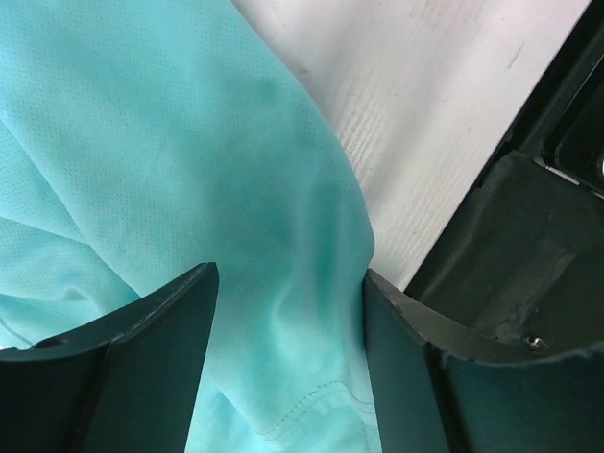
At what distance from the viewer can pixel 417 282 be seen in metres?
0.196

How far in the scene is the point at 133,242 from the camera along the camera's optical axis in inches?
6.10

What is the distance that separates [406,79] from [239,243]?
0.098 meters

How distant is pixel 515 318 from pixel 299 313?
130mm

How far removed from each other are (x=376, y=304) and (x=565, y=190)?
13.4cm

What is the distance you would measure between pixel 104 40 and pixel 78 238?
80 mm

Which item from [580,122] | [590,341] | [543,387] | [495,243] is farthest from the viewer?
[590,341]

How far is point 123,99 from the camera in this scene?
0.464 ft

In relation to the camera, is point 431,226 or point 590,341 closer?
point 431,226

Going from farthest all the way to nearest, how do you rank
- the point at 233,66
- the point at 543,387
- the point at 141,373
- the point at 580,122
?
the point at 580,122
the point at 233,66
the point at 141,373
the point at 543,387

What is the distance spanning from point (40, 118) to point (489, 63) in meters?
0.178

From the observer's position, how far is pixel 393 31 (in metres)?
0.150

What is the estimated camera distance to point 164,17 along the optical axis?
0.440 feet

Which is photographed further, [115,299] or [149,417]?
[115,299]

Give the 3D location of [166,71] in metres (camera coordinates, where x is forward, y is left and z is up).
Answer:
(0.141, 0.051, 0.058)

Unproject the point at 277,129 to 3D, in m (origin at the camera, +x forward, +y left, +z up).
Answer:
(0.147, 0.009, 0.038)

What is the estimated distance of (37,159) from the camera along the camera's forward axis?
0.142 m

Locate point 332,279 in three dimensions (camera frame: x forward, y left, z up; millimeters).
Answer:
(157, -13, -22)

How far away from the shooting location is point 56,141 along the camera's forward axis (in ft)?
0.459

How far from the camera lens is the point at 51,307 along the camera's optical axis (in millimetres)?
176

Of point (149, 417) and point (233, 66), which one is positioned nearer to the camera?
point (149, 417)

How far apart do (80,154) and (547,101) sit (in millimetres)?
197

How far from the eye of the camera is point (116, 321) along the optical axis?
8.8 cm
